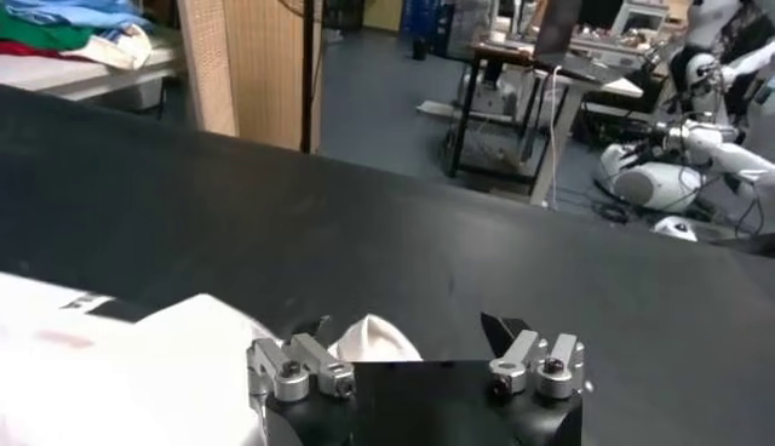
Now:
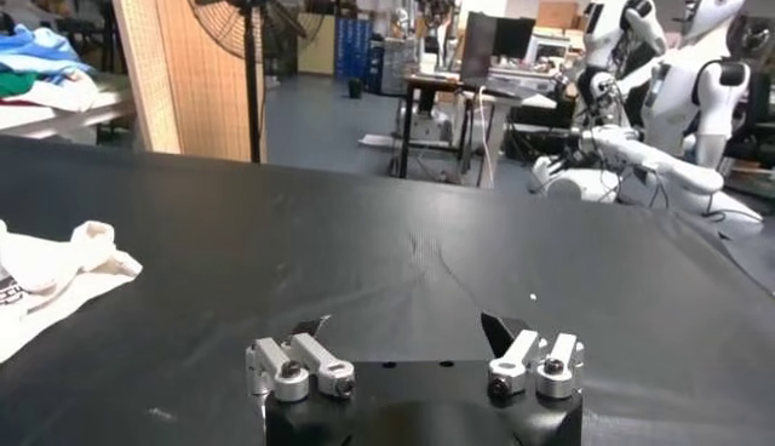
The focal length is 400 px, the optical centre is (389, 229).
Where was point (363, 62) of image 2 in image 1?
[431, 20]
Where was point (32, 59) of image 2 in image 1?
[89, 12]
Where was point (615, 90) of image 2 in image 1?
[717, 76]
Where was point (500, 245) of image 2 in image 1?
[556, 296]
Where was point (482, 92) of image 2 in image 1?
[557, 73]
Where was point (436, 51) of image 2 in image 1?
[511, 15]
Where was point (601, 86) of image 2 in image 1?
[699, 71]
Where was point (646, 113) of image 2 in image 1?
[754, 110]
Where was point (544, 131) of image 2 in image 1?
[621, 116]
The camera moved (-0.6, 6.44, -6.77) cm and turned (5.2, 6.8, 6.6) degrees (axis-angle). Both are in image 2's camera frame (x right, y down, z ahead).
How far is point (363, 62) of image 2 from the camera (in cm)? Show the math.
In image 1: (431, 20)
Lens distortion: small
With the camera's turn undone = (431, 20) rotated by (-5.2, -6.8, -6.6) degrees = (362, 64)
Disparity in y = 64 − 62 = 2 px, too small to triangulate
Depth by eye ≈ 674.2 cm
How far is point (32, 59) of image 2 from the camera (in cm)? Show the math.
In image 1: (89, 12)
Lens distortion: small
With the camera's turn undone = (89, 12) rotated by (-5.2, -6.8, -6.6) degrees = (-1, 77)
Disparity in x = -1 − 32 = -33 px
Pixels from centre = -1 − 389 = -390 px
Depth = (focal length × move right − pixels from centre × move ahead) / disparity = (400 × (-0.6) − (-390) × (-6.77)) / (-33) = (-240 − 2640.3) / (-33) = -2880.3 / (-33) = 87.3 cm
